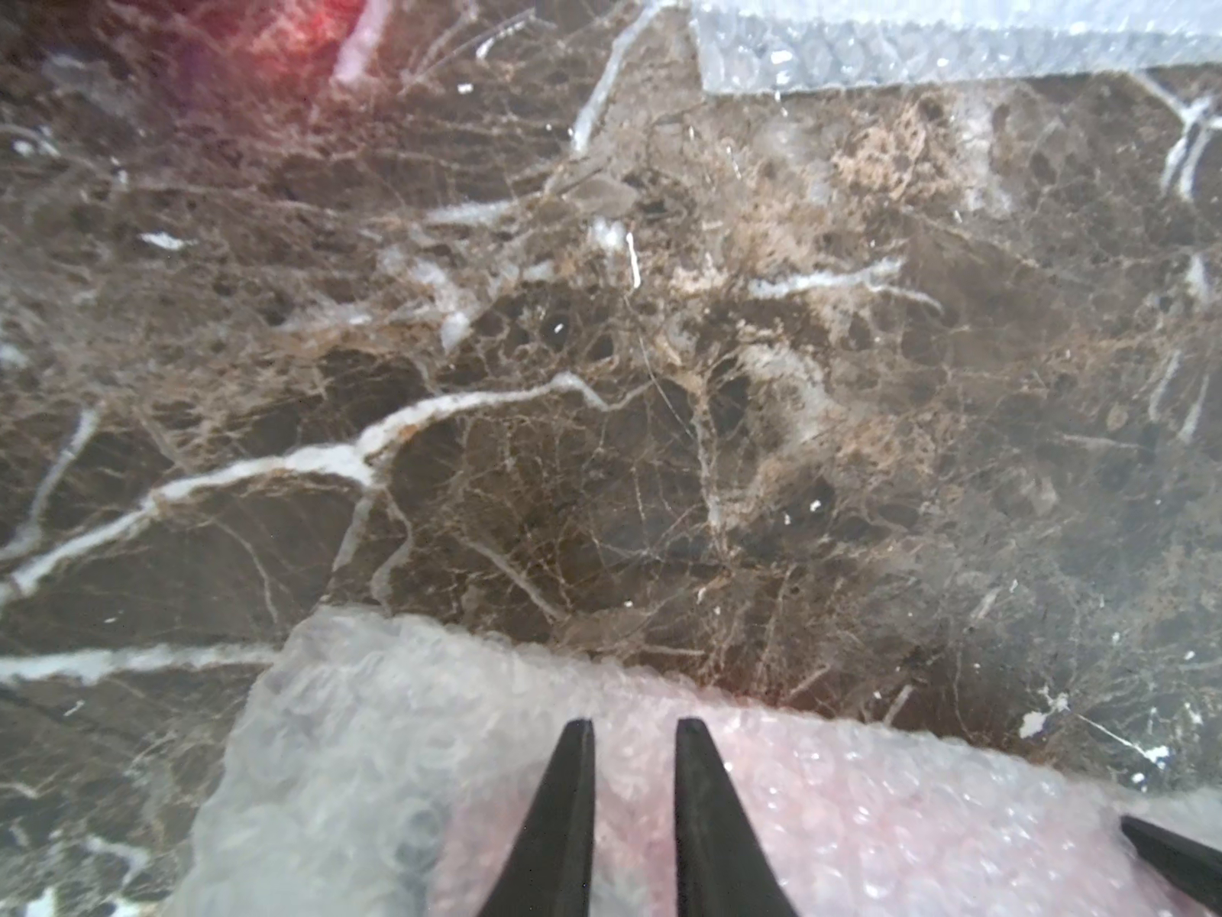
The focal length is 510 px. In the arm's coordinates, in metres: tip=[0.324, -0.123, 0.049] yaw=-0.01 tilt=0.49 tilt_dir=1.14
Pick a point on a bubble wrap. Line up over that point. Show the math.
Bubble wrap: at (770, 46)
Going straight down, the gripper lands at: (601, 660)
Offset right in the picture ≈ 0.045 m
Offset up in the picture ≈ 0.149 m
Picture right, in the arm's axes = (cos(yaw), sin(yaw)) = (cos(-0.01), sin(-0.01)) = (1.000, -0.010)
Picture up, in the arm's axes = (-sin(yaw), cos(yaw)) = (0.010, 1.000)
Move = offset right × picture right + offset up × picture up = 0.045 × (1.000, -0.010) + 0.149 × (0.010, 1.000) = (0.046, 0.149) m
Goal = tip + move = (0.324, -0.123) + (0.046, 0.149) = (0.370, 0.026) m
Distance to move = √(0.046² + 0.149²) = 0.156 m
Lined up to begin with (within 0.02 m)? 0.156 ≥ 0.02, so no
